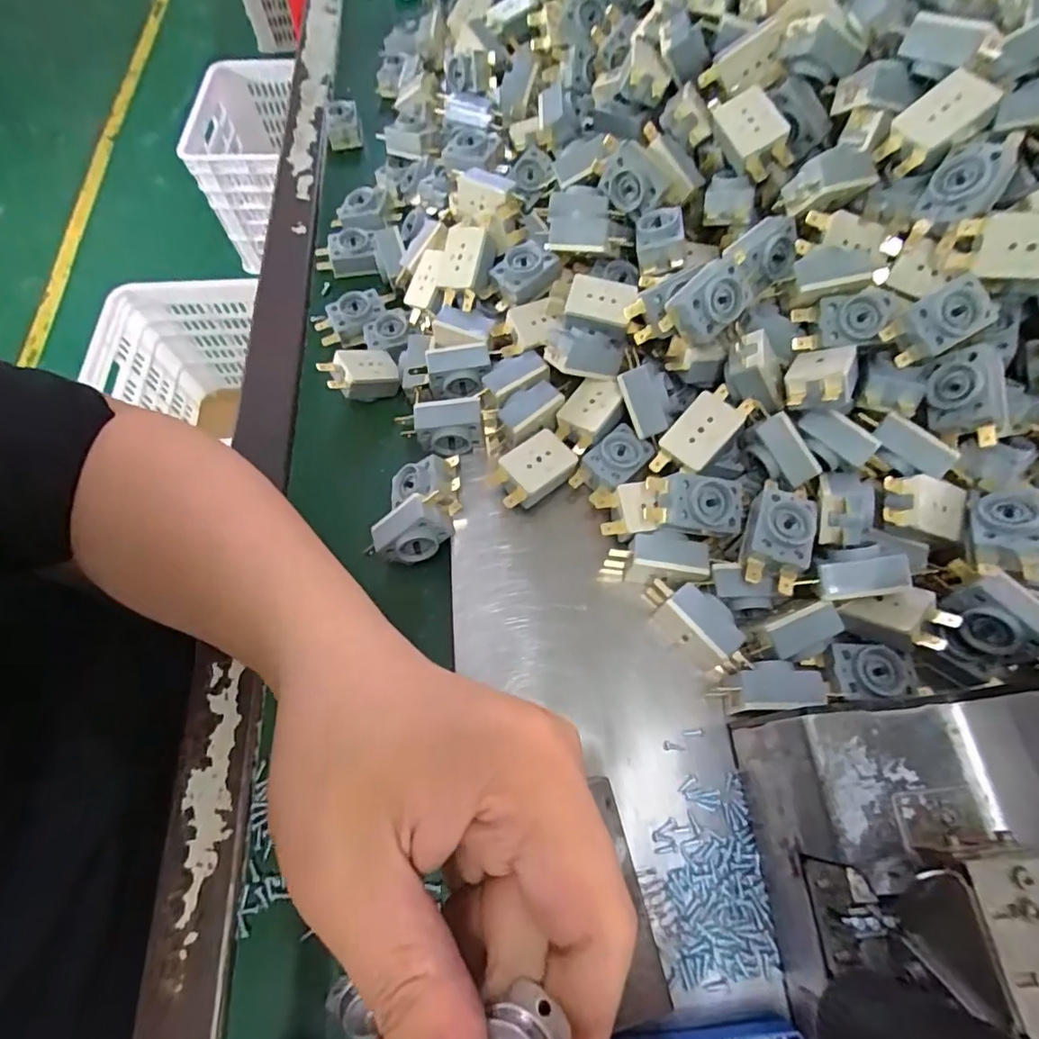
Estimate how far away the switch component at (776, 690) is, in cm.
25.4
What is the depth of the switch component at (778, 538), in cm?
26.0
